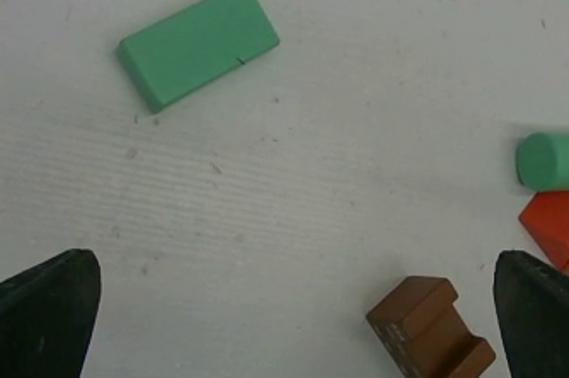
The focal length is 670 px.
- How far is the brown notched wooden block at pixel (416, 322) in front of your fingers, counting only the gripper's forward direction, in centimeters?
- Roughly 6.1 cm
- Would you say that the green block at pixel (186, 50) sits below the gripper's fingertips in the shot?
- No
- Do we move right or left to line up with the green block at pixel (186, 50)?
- Left
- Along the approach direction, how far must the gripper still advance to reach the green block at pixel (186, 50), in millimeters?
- Roughly 131 mm
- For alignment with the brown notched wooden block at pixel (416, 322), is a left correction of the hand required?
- No
